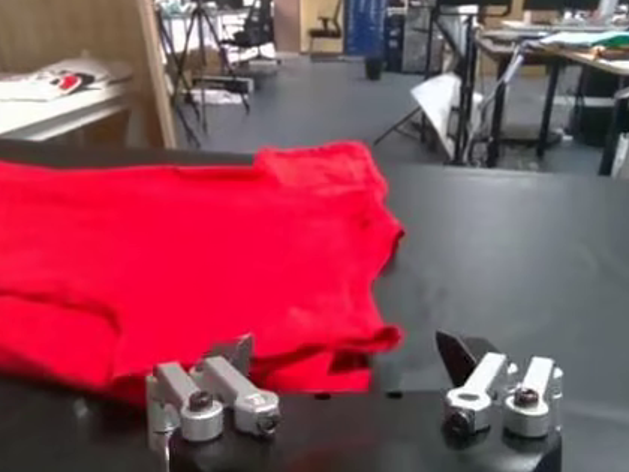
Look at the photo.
Operator: In this image, which is closer: the spot at pixel [252, 146] or the spot at pixel [295, 113]?
Robot: the spot at pixel [252, 146]
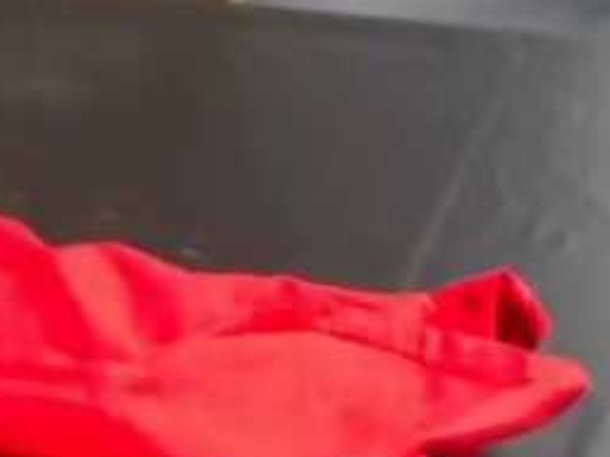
Operator: In this image, which is closer: the spot at pixel [183, 10] or the spot at pixel [604, 345]?
Robot: the spot at pixel [604, 345]
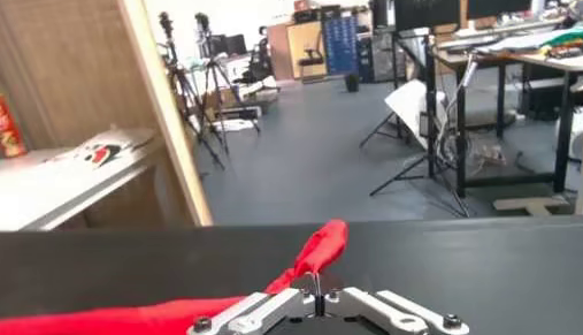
Operator: In this image, which is closer: the spot at pixel [532, 306] or the spot at pixel [355, 107]?
Robot: the spot at pixel [532, 306]
